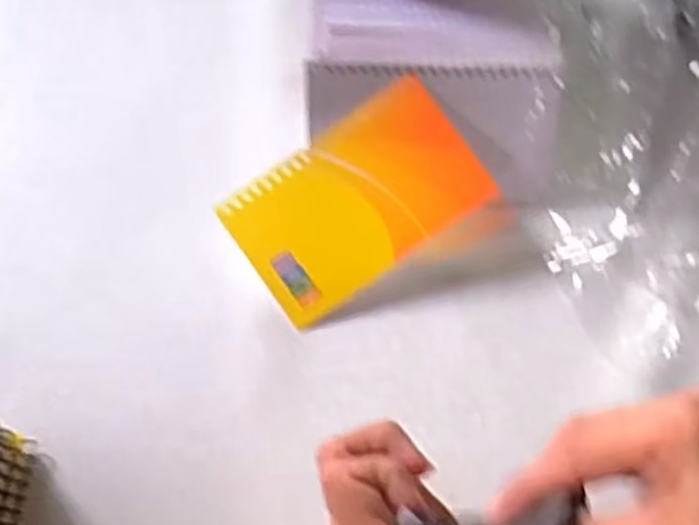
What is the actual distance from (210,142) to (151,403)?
0.608 ft

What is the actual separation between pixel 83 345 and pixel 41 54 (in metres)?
0.215

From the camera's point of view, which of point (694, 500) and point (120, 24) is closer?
point (694, 500)

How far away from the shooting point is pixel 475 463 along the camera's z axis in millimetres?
394

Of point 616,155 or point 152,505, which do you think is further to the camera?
point 616,155

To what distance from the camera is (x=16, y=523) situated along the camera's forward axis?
37.1 cm

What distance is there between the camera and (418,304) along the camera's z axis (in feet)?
1.468

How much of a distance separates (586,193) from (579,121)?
0.132 feet

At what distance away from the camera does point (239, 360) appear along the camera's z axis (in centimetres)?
43.0

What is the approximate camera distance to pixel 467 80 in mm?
462

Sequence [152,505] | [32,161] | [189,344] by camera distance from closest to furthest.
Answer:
[152,505], [189,344], [32,161]

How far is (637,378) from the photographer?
0.422 m

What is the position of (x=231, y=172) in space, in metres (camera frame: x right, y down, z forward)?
(-0.072, -0.055, 0.524)

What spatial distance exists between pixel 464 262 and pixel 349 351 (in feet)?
0.260

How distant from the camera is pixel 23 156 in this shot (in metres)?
0.505

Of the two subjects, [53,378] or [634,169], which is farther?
[634,169]

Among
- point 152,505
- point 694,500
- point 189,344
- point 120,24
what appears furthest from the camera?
point 120,24

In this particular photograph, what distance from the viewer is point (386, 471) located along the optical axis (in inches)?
12.10

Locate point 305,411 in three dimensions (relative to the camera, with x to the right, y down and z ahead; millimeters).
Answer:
(-21, 72, 410)

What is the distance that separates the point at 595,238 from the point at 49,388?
29.1cm

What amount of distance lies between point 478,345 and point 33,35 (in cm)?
35.0

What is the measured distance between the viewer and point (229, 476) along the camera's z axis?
0.391 m

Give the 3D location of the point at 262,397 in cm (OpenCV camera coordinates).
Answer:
(-4.2, 6.6, 41.6)
